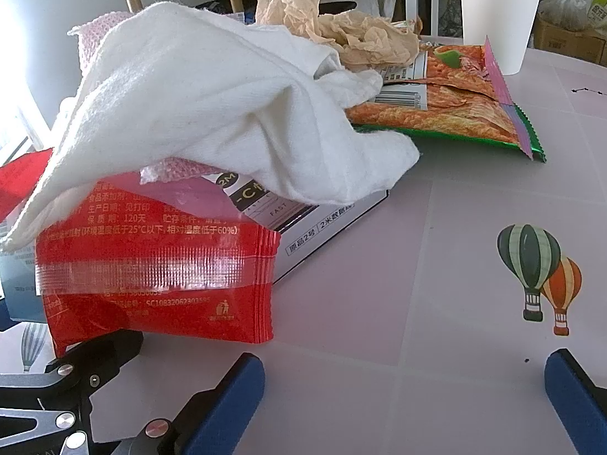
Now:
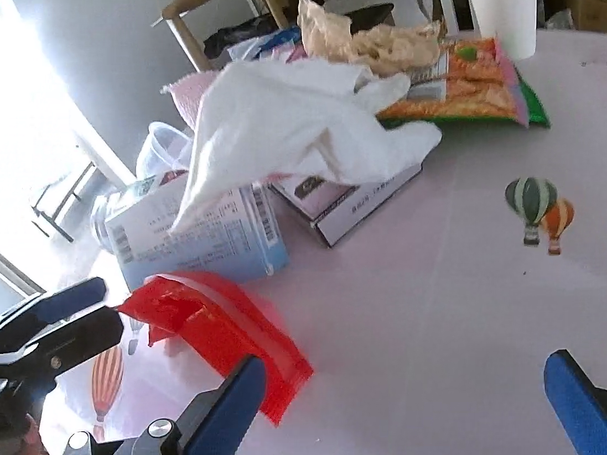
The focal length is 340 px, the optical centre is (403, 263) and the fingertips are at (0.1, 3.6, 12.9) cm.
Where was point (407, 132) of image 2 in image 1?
[380, 142]
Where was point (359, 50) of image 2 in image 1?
[323, 33]
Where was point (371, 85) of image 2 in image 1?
[336, 75]
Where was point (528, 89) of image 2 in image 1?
[520, 111]
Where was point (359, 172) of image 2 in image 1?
[315, 184]
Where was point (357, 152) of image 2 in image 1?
[318, 150]
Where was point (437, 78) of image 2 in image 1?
[414, 81]
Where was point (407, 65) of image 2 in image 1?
[378, 60]
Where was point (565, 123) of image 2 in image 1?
[556, 158]
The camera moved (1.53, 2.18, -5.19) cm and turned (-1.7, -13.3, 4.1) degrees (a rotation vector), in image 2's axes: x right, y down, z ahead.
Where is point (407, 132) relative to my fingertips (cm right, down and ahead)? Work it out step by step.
Same point in image 1: (380, 142)
Lens distortion: small
Corrected for the turn = (380, 142) rotated by (1.7, 13.3, -4.1) degrees = (450, 129)
Disparity in x = 450 - 407 = 43 px
Pixels from centre = 450 - 403 = 47 px
Depth = (focal length * move right - pixels from centre * move ahead) / disparity = (340 * 1.53 - 47 * (-5.19)) / 43 = (520.2 - (-243.93)) / 43 = 764.13 / 43 = 17.8 cm
Right of the camera ≈ 0.2 cm
Down from the camera ≈ -7.2 cm
From the fingertips = (right, down, depth) - fingertips = (0.2, -7.2, 17.8) - (0.1, 3.6, 12.9) = (0.1, -10.8, 4.9) cm
Between the fingers? no
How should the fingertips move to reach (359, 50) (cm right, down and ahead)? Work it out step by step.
Same point in image 1: (323, 33)
Lens distortion: too large to triangulate
Depth by eye ≈ 22.9 cm
Right of the camera ≈ -3.5 cm
Down from the camera ≈ -16.9 cm
From the fingertips = (right, down, depth) - fingertips = (-3.5, -16.9, 22.9) - (0.1, 3.6, 12.9) = (-3.6, -20.5, 10.0) cm
Between the fingers? no
